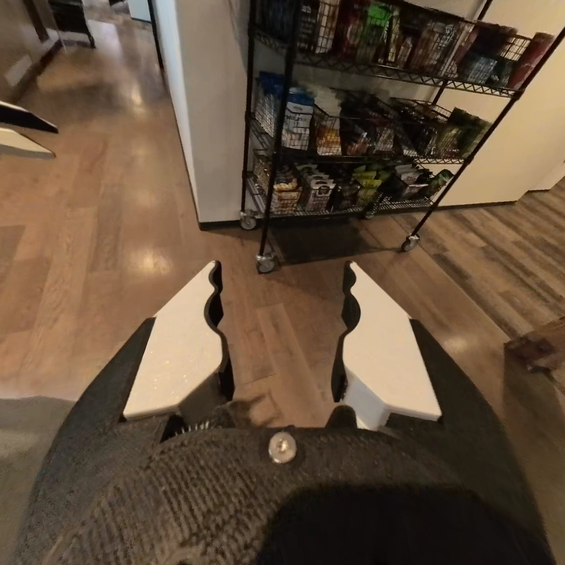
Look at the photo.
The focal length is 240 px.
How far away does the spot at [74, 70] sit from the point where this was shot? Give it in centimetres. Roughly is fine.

Approximately 315 cm.

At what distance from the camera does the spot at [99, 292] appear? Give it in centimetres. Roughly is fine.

Its depth is about 123 cm.

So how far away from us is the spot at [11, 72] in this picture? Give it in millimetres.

The spot at [11, 72] sits about 2306 mm away.

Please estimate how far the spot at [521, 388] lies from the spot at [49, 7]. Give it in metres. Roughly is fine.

Roughly 6.88 m in a straight line.

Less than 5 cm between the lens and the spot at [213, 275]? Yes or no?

No

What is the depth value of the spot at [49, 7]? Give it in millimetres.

Close to 3436 mm.

